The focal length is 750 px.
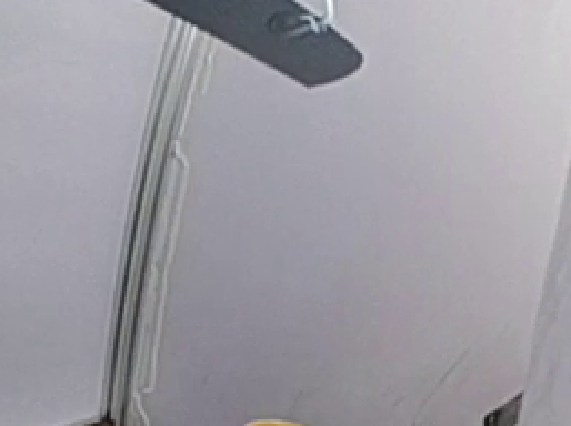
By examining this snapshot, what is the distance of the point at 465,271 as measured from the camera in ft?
2.46

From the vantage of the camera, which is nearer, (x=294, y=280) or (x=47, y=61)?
(x=47, y=61)

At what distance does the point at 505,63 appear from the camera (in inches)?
28.76

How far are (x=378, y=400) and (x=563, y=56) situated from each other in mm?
415

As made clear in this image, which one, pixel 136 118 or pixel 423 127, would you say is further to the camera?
pixel 136 118

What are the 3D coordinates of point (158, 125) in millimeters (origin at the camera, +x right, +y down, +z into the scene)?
(-163, -113, 951)

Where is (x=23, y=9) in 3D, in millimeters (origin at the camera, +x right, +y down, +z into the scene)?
(-280, -217, 750)

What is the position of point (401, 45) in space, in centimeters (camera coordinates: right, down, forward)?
(11.9, -18.3, 79.6)

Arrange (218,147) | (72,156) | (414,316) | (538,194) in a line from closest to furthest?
(538,194)
(414,316)
(72,156)
(218,147)

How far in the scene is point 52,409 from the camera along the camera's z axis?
89.8 centimetres

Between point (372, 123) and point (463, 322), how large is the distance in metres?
0.24

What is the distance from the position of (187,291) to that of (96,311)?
12.1 centimetres

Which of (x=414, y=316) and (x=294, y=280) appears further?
(x=294, y=280)

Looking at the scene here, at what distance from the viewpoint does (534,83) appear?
713 mm

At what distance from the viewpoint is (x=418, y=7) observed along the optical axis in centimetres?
78.5

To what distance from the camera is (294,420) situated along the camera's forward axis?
0.86m

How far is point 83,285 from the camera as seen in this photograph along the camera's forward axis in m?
0.92

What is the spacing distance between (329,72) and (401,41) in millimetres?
528

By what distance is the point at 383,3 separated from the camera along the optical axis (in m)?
0.81

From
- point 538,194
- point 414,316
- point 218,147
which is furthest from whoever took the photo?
point 218,147

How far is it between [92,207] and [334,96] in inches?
12.54

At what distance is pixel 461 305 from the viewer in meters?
0.75

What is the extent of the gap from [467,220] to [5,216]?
0.50m
